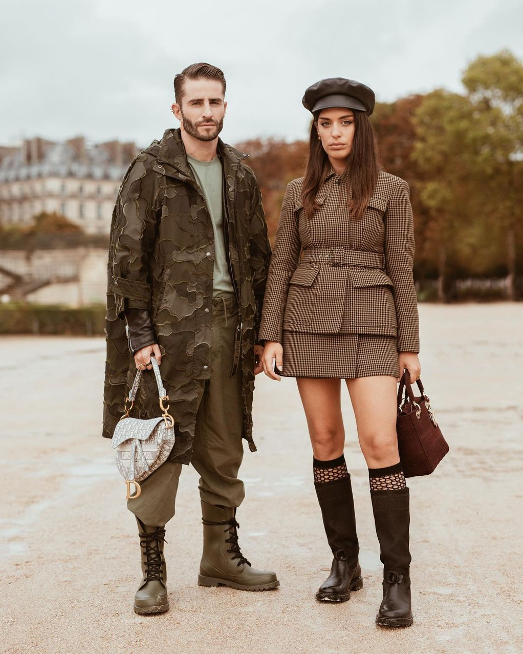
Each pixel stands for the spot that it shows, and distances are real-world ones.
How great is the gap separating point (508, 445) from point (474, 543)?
3.16 metres

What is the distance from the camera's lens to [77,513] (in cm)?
560

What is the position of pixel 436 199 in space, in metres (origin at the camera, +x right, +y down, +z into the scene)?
(8.54, -6.23, 43.38)

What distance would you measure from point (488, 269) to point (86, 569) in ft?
161

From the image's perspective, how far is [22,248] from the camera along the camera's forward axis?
50094 millimetres

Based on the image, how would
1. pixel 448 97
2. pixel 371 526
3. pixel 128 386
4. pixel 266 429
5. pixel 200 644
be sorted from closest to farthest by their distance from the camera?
pixel 200 644 → pixel 128 386 → pixel 371 526 → pixel 266 429 → pixel 448 97

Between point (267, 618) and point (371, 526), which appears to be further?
point (371, 526)

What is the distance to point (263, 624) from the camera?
359 cm

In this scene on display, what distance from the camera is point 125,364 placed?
13.2 ft

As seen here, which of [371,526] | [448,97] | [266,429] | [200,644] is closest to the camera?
[200,644]

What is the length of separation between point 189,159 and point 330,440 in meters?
1.40

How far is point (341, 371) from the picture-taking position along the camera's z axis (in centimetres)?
370

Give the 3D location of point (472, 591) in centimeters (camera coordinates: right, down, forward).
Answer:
(93, 117, 392)

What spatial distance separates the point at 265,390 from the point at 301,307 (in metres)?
8.60

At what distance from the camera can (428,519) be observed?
17.3ft

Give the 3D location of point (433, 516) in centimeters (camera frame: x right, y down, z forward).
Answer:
(104, 114, 535)

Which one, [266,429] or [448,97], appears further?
[448,97]

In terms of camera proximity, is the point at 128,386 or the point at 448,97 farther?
the point at 448,97

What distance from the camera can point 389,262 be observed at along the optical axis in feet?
12.5

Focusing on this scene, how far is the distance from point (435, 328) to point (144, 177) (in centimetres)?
2146

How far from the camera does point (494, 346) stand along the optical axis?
59.2ft

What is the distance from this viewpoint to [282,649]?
3298 mm

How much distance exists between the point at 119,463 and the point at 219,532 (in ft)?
2.18
